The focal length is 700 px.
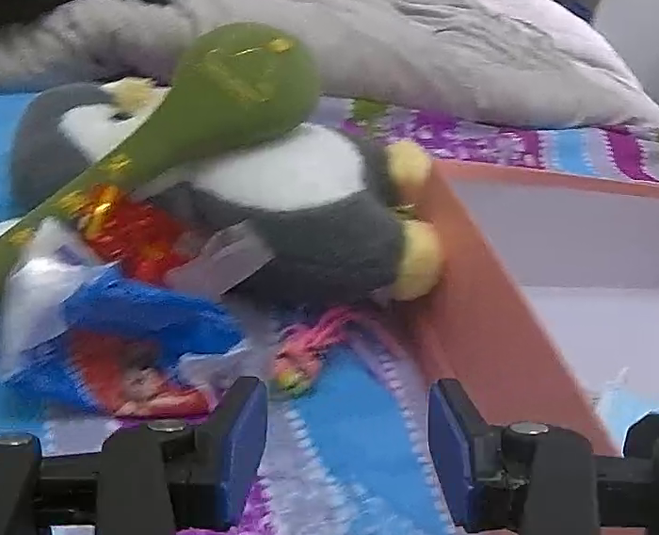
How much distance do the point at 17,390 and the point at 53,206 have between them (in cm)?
11.4

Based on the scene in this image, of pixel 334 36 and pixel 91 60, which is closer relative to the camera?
pixel 91 60

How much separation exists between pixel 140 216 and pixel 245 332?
0.117 meters

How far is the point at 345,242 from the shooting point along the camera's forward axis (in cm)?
46.5

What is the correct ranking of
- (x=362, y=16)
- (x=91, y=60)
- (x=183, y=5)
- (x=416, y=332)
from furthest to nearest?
(x=362, y=16) → (x=183, y=5) → (x=91, y=60) → (x=416, y=332)

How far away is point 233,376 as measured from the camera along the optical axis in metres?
0.457

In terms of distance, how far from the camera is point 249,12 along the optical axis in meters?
0.718

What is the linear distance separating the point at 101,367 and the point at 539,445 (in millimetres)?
355

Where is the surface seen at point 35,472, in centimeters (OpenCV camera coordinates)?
(-4.1, 2.9, 8.9)

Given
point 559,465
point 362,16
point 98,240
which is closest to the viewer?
point 559,465

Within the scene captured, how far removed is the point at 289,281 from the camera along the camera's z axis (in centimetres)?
46.8

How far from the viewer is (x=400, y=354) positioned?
0.517 m

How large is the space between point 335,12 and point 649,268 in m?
0.448

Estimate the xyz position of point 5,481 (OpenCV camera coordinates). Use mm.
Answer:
(-43, 28, 83)

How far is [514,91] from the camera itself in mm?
866

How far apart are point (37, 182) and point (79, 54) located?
212 millimetres

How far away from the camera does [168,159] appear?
457 mm

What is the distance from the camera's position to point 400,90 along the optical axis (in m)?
0.777

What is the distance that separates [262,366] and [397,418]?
0.323ft

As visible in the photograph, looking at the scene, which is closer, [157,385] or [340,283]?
[157,385]

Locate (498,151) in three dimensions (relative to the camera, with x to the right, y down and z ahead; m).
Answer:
(0.193, -0.132, 0.784)

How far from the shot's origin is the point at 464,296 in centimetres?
46.6

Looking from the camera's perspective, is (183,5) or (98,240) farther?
(183,5)
